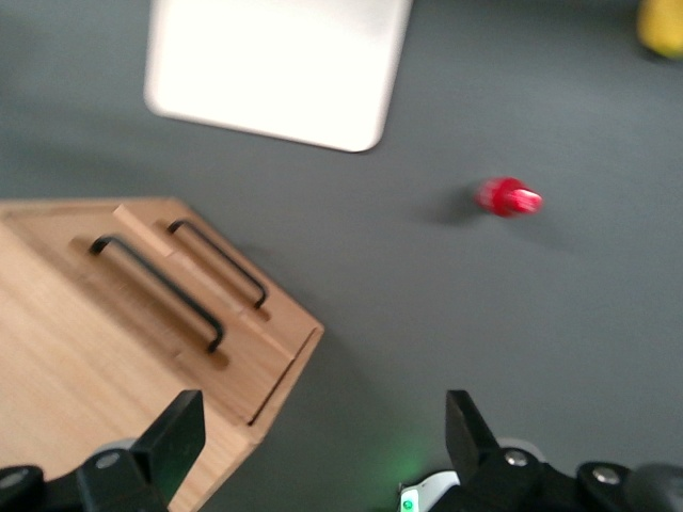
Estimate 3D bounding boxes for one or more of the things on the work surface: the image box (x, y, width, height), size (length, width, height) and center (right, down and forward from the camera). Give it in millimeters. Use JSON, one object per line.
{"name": "red bottle", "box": [476, 177, 67, 40], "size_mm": [46, 42, 187], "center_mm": [209, -80, 543]}

